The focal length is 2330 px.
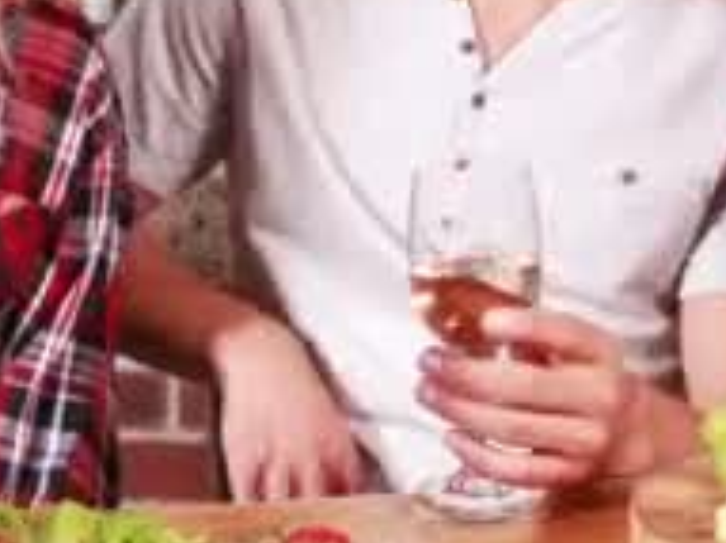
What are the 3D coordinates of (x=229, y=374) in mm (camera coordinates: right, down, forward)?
(-116, 89, 2023)

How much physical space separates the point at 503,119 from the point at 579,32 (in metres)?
0.11

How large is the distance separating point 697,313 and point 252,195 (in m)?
0.46

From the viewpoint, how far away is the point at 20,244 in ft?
6.79

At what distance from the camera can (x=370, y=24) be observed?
2.35 meters

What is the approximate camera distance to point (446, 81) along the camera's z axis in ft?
7.60

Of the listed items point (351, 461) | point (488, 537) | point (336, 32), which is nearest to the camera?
point (488, 537)

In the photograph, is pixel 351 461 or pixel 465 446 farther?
pixel 351 461

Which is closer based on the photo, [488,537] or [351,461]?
[488,537]

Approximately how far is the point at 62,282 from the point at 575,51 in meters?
0.57

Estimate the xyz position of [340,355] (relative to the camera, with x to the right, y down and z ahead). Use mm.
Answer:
(-23, 82, 2299)

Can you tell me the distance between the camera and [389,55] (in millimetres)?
2335

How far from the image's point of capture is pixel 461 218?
5.16 ft

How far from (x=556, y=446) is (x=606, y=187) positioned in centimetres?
72

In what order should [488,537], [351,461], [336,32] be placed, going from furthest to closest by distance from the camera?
1. [336,32]
2. [351,461]
3. [488,537]

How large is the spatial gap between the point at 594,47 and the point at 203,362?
519 millimetres

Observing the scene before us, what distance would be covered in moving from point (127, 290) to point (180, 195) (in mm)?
409

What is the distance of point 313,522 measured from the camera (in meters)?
1.58

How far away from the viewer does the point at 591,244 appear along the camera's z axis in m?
2.31

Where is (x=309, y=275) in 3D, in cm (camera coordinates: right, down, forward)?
(-5, 0, 233)

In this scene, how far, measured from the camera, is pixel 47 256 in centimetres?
210

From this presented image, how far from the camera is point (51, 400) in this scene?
2.07 metres
